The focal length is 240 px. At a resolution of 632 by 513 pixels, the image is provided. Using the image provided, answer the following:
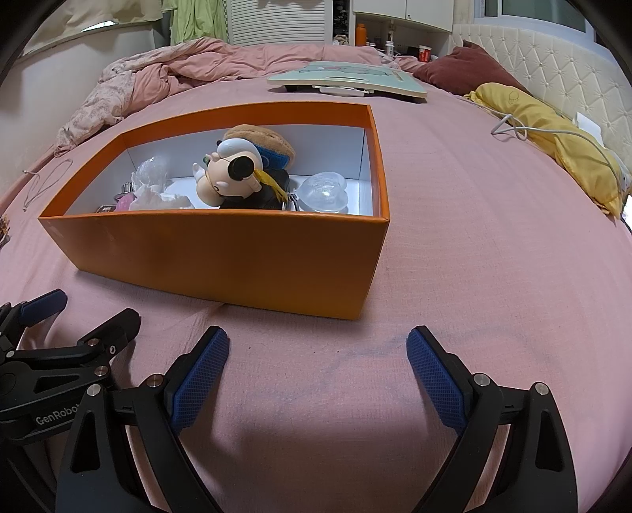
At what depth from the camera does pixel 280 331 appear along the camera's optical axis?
11.0 cm

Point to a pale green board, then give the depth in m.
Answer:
[348,77], 0.452 m

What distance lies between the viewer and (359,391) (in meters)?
0.091

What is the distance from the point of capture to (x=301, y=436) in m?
0.079

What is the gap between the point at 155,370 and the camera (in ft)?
0.304

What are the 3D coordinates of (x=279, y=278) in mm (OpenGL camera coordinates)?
(-14, -5, -93)

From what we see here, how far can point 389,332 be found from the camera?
0.108 metres

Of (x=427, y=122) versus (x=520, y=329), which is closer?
(x=520, y=329)

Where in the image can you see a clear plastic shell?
(324, 191)

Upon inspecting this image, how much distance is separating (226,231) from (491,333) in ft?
0.443

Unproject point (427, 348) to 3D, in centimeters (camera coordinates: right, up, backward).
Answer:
(4.4, -3.3, -8.4)

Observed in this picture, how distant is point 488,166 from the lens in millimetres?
229

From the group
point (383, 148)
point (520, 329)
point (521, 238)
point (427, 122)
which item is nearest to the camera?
point (520, 329)

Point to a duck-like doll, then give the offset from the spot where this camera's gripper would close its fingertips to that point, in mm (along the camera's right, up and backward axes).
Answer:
(233, 174), offset (-41, 80, 21)

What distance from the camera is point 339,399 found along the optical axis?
0.089 m

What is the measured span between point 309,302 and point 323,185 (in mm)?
100

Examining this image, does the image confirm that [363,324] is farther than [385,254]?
No

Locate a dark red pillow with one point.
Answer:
[462,67]

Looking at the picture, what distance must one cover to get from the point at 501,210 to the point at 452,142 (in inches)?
6.19

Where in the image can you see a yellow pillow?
(567, 152)

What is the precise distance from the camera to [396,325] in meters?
0.110

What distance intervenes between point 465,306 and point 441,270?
2.6 centimetres
